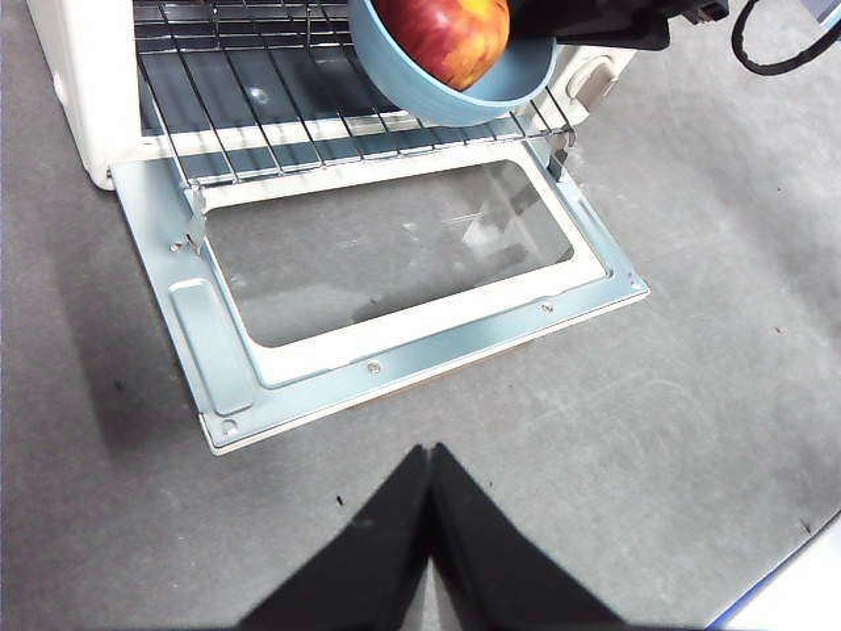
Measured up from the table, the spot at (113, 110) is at 8.4 centimeters.
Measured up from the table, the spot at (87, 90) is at 9.8 centimeters.
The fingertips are 20.0 centimeters off the table.
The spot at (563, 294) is 4.7 centimeters above the table.
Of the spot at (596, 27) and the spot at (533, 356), the spot at (596, 27) is higher.
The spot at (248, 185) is 4.1 centimeters above the table.
